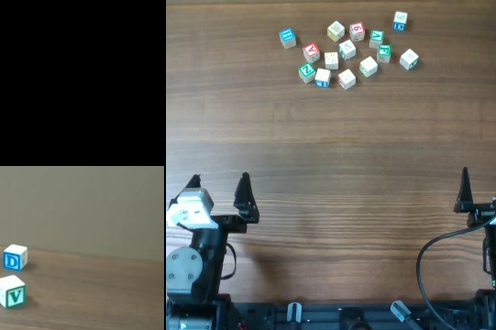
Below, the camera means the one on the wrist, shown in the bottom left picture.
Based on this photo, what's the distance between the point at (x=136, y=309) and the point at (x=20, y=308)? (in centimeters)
15.9
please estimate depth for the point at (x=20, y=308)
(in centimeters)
45.1
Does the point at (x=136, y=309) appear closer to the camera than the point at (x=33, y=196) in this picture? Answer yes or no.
yes
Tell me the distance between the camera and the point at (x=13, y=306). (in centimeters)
45.2
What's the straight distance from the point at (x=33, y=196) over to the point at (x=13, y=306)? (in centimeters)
22.2
